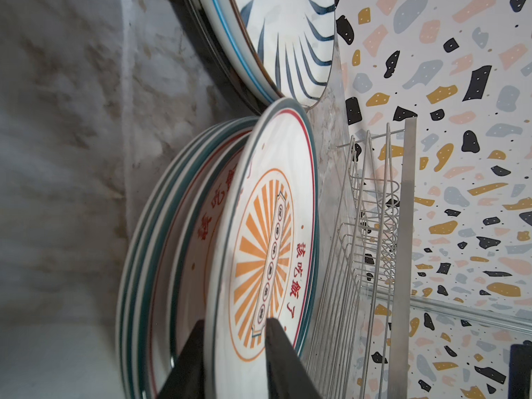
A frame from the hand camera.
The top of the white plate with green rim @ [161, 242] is 1.5 inches above the counter.
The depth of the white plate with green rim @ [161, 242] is 3.6 inches.
